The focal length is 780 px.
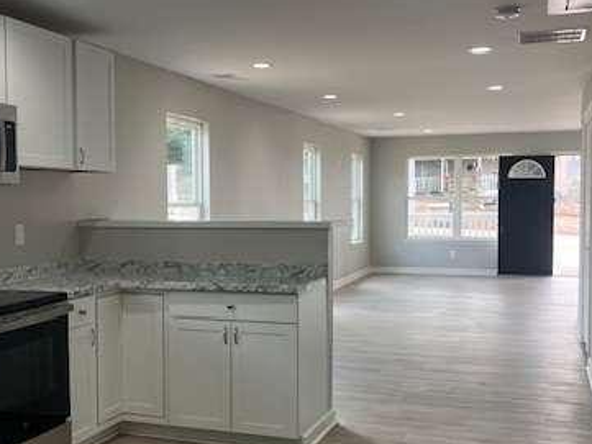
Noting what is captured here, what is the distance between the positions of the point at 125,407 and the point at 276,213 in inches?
186

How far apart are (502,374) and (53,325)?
374cm

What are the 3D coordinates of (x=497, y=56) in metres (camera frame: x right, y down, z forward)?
(1.53, -1.26, 6.15)

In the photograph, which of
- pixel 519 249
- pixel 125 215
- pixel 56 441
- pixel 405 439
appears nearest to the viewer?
pixel 56 441

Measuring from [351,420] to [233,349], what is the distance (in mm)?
1049

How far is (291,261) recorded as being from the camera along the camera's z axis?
180 inches

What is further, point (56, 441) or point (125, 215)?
point (125, 215)

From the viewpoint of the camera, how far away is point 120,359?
444cm

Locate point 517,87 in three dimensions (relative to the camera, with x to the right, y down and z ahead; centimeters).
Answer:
(216, -132, 791)

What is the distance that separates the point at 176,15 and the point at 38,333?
6.71ft

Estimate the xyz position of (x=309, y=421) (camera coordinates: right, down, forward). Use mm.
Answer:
(71, 1109, 4295)

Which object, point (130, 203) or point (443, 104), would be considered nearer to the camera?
point (130, 203)

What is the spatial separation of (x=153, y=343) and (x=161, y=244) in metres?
0.76

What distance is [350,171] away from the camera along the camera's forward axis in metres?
12.7

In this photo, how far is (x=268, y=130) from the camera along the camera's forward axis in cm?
872

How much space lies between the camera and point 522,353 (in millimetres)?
6938

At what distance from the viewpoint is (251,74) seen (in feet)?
21.9

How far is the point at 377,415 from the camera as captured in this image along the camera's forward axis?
195 inches

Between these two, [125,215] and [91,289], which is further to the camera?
[125,215]

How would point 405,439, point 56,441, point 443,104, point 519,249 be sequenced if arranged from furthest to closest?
point 519,249, point 443,104, point 405,439, point 56,441

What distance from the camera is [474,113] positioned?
10.3 m

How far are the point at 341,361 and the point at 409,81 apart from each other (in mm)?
2662

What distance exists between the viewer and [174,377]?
4.36 m
